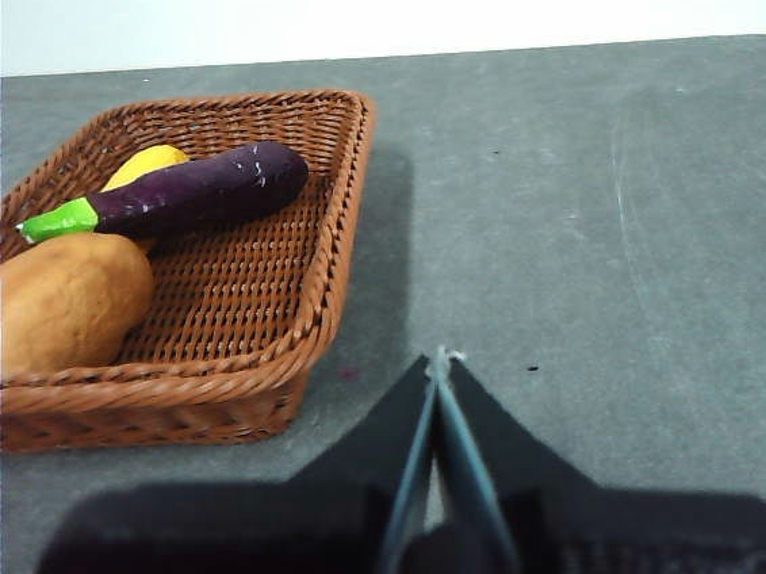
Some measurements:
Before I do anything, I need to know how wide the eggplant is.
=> ~3.5 centimetres
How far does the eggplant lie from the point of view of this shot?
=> ~35.9 centimetres
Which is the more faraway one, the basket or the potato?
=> The potato
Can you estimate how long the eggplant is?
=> ~16.2 centimetres
